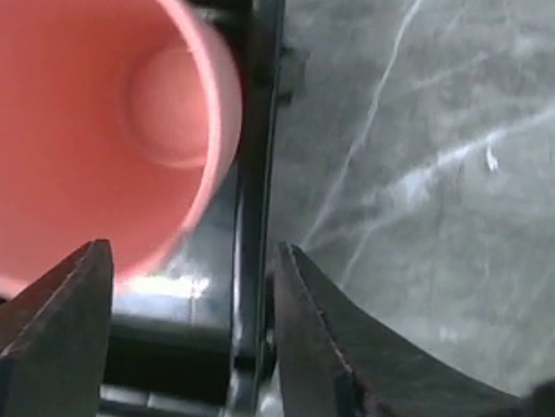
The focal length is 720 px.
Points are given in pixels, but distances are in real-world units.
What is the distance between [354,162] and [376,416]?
224 mm

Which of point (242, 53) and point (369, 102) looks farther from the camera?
point (369, 102)

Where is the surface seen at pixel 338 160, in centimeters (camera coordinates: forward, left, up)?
(28.7, -2.4, 1.9)

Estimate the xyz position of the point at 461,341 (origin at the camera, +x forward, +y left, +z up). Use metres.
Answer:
(0.294, -0.073, -0.053)

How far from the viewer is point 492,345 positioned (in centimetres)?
29.2

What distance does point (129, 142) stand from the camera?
0.893 feet

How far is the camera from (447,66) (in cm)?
27.4

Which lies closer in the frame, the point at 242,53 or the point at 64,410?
the point at 64,410

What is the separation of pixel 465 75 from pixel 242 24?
0.098 metres

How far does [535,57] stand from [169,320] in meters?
0.180

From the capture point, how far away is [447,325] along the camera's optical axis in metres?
0.293

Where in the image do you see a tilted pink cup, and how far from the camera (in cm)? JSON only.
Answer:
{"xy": [48, 104], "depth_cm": 22.1}

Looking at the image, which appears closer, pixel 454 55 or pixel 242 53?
pixel 242 53

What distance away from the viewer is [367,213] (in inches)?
11.38

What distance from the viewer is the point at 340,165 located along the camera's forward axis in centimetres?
28.7

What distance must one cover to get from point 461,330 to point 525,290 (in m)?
0.029

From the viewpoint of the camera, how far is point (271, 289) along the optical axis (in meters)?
0.232

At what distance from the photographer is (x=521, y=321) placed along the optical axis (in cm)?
28.9
